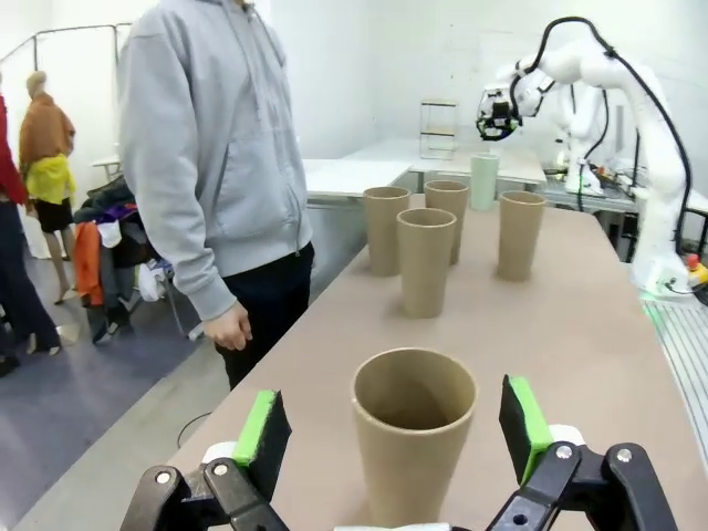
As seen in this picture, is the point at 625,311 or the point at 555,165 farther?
the point at 555,165

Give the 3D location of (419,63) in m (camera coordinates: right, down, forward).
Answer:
(0.602, -1.960, 3.373)

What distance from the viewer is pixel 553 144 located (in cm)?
308.4

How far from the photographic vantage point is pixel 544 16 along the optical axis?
2813 millimetres

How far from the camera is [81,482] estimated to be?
117.1 centimetres

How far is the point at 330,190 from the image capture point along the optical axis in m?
1.405

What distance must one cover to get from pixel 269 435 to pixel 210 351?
2.073 m

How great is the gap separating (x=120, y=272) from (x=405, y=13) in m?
3.240

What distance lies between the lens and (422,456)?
23.2 centimetres

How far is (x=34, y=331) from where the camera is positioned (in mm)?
1838

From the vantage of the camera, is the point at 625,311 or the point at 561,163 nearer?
the point at 625,311

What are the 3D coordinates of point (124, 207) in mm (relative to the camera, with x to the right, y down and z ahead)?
(-1143, -327, 1745)

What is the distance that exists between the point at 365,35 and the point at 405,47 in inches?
15.71

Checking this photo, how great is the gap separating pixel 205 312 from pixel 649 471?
76.0 cm

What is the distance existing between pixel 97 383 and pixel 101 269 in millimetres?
594

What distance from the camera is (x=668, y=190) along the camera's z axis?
0.789m

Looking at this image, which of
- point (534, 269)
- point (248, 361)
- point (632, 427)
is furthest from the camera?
point (248, 361)

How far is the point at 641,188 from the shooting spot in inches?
75.38

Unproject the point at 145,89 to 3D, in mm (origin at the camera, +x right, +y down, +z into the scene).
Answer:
(-344, -302, 547)

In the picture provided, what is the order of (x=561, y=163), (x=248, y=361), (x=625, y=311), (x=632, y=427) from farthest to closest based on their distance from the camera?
(x=561, y=163) > (x=248, y=361) > (x=625, y=311) > (x=632, y=427)

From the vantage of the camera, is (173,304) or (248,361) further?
(173,304)

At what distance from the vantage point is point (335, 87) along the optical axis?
2.773 m

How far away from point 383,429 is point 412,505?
0.094m
